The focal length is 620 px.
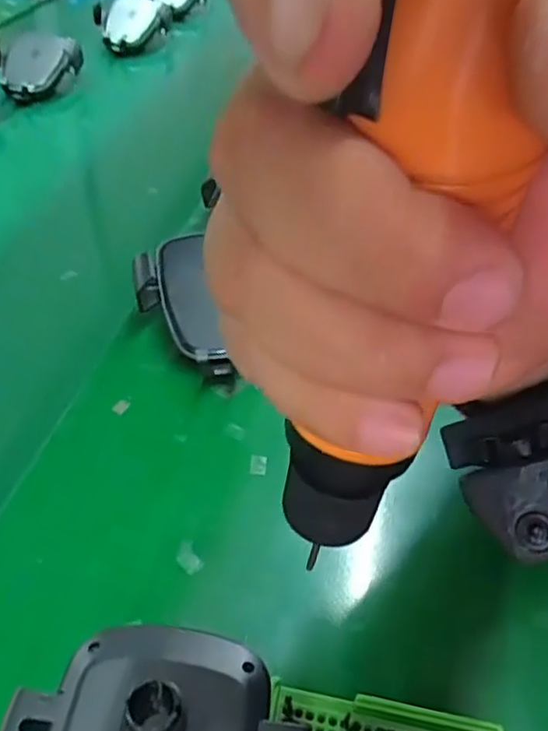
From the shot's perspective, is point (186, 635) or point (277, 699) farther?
point (277, 699)

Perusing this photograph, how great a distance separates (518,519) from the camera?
0.563 ft

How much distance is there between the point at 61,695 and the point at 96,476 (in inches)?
5.03

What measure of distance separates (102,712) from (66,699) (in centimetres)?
1.4

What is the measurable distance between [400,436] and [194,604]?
8.45 inches

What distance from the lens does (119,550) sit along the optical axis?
0.303 m

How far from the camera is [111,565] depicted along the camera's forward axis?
30.0cm

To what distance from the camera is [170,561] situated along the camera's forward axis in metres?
0.302

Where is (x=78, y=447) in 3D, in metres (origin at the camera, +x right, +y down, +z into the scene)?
(-0.102, 0.043, 0.323)

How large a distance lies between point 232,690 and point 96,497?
0.140 metres

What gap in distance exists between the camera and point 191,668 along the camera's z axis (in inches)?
8.23

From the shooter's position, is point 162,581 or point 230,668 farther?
point 162,581

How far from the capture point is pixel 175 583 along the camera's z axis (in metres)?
0.297

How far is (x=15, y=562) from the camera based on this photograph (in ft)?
0.977

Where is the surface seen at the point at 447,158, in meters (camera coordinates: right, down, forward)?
(0.027, -0.032, 0.097)

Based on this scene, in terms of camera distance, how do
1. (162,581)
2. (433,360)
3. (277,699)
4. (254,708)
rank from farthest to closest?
(162,581), (277,699), (254,708), (433,360)

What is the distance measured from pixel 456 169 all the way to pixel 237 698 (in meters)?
0.180

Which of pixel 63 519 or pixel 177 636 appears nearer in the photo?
pixel 177 636

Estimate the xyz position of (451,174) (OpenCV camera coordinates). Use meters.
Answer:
(0.028, -0.030, 0.098)

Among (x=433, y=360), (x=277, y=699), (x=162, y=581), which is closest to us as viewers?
(x=433, y=360)

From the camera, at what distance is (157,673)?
206 mm

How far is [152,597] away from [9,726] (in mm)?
102

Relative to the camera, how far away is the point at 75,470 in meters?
0.320
